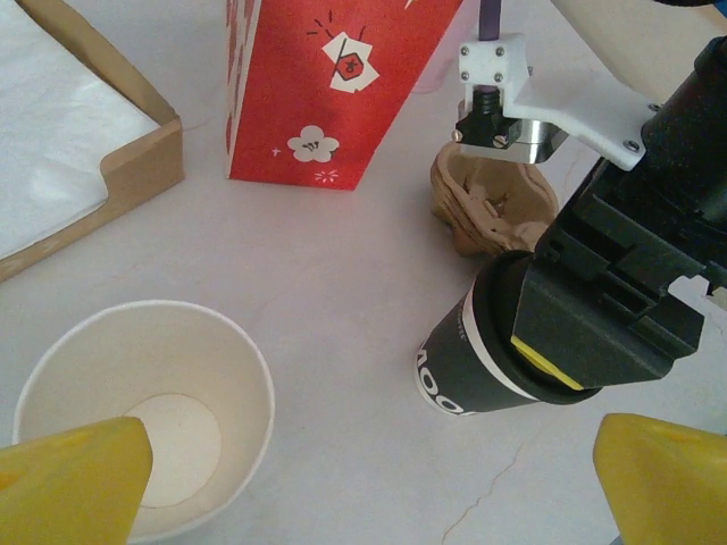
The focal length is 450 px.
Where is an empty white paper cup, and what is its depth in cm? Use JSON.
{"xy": [149, 410], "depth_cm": 25.8}
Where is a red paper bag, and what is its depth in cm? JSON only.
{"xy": [335, 80], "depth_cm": 28.1}
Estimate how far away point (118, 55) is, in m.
0.304
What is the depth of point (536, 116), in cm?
17.0
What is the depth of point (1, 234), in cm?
25.8
